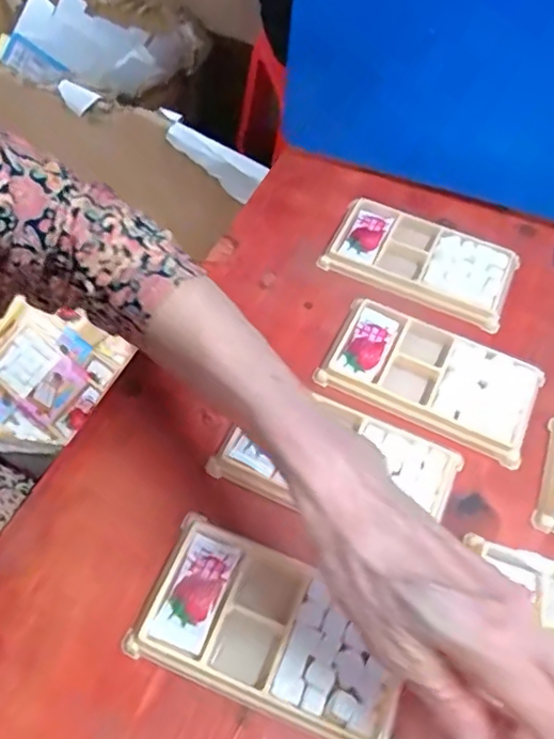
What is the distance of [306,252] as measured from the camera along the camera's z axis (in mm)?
483

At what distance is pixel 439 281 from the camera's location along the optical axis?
0.471 metres

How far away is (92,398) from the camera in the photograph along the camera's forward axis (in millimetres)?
642

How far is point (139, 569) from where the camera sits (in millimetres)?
331

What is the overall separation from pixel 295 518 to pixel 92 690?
0.139 meters

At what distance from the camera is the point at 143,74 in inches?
48.79

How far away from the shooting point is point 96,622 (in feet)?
1.025

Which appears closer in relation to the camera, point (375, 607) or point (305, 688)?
point (375, 607)

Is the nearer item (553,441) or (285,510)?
(285,510)

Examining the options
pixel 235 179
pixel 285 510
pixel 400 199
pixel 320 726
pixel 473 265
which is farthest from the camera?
pixel 235 179

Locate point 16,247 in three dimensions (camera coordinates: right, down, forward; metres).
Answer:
(-0.125, -0.058, 0.292)

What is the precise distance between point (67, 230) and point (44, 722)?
0.239 meters

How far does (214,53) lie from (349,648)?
1.339 meters

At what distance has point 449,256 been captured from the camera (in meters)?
0.476

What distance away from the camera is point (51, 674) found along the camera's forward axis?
0.295m

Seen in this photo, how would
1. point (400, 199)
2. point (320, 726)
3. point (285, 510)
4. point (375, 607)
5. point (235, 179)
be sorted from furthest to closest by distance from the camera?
1. point (235, 179)
2. point (400, 199)
3. point (285, 510)
4. point (320, 726)
5. point (375, 607)

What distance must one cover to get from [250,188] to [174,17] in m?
0.948

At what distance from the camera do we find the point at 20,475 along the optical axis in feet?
1.503

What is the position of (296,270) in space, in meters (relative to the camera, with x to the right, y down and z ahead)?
(0.014, -0.073, 0.467)

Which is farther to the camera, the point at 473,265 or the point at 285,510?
the point at 473,265

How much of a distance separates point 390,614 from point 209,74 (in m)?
1.342

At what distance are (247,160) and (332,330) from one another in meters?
0.268

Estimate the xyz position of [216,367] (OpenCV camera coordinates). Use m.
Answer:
(-0.028, 0.000, 0.280)
